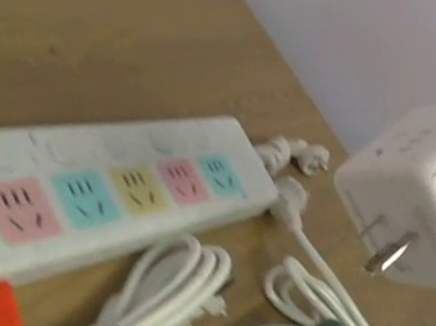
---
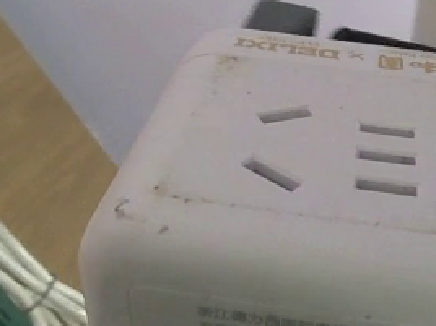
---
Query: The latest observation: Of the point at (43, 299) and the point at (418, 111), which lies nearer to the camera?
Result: the point at (418, 111)
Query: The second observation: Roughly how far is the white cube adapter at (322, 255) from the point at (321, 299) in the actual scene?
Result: about 0.5 centimeters
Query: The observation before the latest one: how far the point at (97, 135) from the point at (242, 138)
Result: about 14.8 centimeters
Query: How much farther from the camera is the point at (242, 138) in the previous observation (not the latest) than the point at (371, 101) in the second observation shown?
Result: 42.0 centimeters
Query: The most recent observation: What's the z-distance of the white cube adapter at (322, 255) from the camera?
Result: about 7.1 centimeters
